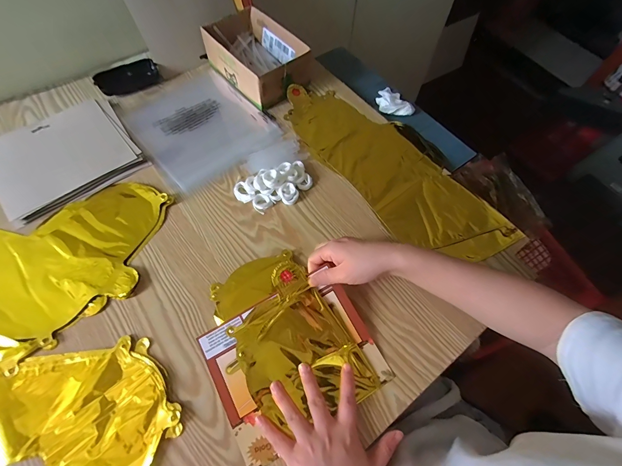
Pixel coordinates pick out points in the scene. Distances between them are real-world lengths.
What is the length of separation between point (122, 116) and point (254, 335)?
0.47m

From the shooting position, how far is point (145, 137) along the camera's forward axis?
1.810ft

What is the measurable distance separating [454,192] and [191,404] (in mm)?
492

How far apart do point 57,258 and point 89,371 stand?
17.5 centimetres

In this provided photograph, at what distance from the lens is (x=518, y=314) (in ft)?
1.12

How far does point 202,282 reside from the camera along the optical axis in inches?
17.00

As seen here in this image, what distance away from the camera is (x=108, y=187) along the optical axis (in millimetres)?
503

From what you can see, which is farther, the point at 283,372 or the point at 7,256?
the point at 7,256

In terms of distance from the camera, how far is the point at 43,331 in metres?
0.39

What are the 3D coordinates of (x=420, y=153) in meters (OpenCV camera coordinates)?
(0.202, -0.144, 0.564)

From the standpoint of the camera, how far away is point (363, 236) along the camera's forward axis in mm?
472

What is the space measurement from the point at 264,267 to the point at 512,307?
307 mm

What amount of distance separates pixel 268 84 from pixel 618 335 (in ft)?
1.92

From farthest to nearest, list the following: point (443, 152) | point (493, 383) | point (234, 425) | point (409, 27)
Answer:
1. point (409, 27)
2. point (493, 383)
3. point (443, 152)
4. point (234, 425)

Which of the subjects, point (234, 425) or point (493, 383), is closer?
point (234, 425)

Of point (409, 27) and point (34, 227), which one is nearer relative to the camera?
point (34, 227)

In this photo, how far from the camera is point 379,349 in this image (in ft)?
1.29

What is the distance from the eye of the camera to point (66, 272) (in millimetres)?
433

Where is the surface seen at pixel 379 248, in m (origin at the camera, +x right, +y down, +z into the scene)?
(0.080, 0.018, 0.357)

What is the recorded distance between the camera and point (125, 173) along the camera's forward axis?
1.692 feet

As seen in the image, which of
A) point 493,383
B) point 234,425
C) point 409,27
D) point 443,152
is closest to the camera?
point 234,425

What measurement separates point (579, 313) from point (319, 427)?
301mm

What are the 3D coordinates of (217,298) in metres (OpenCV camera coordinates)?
(-0.125, 0.088, 0.417)
